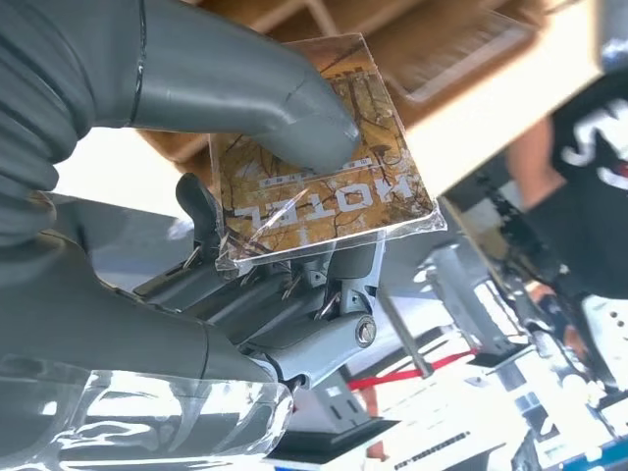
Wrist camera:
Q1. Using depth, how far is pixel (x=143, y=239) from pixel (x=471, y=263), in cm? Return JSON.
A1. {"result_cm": 266.5}

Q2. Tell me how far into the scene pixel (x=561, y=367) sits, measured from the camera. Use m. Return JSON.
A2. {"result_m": 1.765}

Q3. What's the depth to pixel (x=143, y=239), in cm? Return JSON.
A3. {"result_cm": 164.6}

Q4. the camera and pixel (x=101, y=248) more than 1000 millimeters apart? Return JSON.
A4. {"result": true}

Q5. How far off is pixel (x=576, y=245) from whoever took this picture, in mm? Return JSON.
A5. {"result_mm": 875}

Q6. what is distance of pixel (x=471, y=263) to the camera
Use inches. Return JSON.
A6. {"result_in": 135.4}

